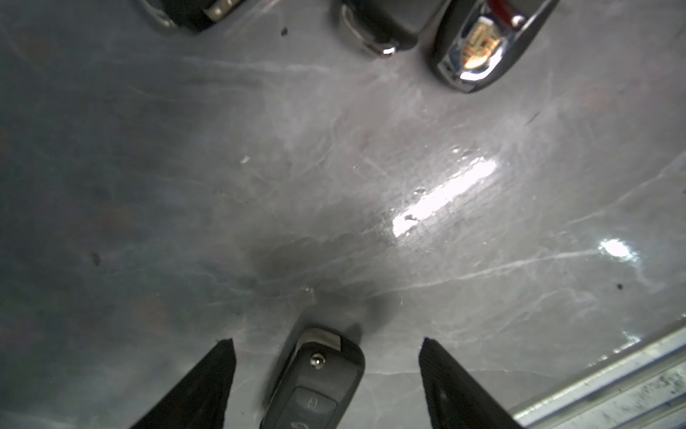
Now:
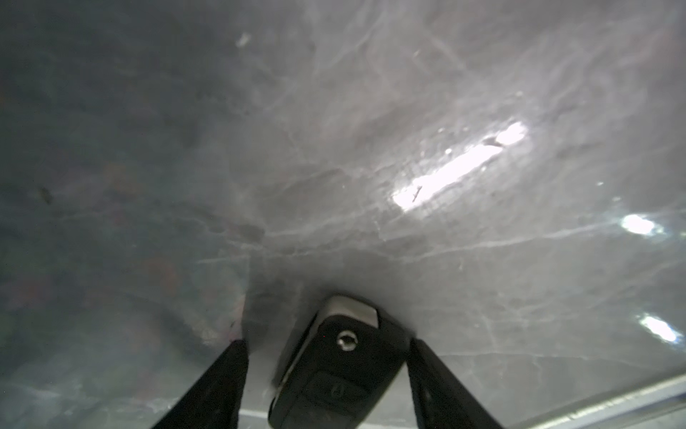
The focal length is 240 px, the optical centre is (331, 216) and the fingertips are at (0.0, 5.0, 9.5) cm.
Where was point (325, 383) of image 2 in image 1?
[302, 397]
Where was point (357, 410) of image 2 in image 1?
[329, 420]
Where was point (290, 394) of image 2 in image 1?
[276, 408]
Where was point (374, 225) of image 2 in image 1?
[336, 274]
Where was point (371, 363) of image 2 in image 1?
[337, 379]
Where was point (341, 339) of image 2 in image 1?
[313, 360]
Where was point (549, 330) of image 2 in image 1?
[474, 349]
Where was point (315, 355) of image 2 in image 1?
[293, 375]
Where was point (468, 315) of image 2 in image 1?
[412, 339]
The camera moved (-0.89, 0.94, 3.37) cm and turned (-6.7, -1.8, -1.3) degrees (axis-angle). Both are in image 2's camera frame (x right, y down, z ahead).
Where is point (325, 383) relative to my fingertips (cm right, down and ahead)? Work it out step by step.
In image 1: (302, 397)
Lens distortion: small
With the camera's turn undone = (302, 397) rotated by (6.7, 1.8, 1.3) degrees = (308, 355)
Shift in y = 355 - 383 = -28 px
Pixels from centre = 355 - 216 = 139 px
Depth = (focal length * move down - pixels from centre * move ahead) / shift = (240 * 0.94 - 139 * 3.37) / (-28) = (225.6 - 468.43) / (-28) = -242.83 / (-28) = 8.7 cm
Right of the camera: about -0.2 cm
Down from the camera: about 5.6 cm
From the fingertips = (right, down, depth) - fingertips = (-0.2, 5.6, 8.7) - (0.0, 5.0, 9.5) = (-0.2, 0.6, -0.8) cm
Between the fingers? yes
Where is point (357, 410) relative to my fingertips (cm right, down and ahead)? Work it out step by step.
In image 1: (329, 420)
Lens distortion: small
With the camera's turn undone = (329, 420) rotated by (6.7, 1.8, 1.3) degrees = (332, 376)
Shift in y = 376 - 410 = -34 px
Pixels from centre = 376 - 216 = 160 px
Depth = (focal length * move down - pixels from centre * move ahead) / shift = (240 * 0.94 - 160 * 3.37) / (-34) = (225.6 - 539.2) / (-34) = -313.6 / (-34) = 9.2 cm
Right of the camera: about 1.0 cm
Down from the camera: about 7.0 cm
From the fingertips = (right, down, depth) - fingertips = (1.0, 7.0, 9.2) - (0.0, 5.0, 9.5) = (1.0, 2.0, -0.3) cm
Between the fingers? maybe
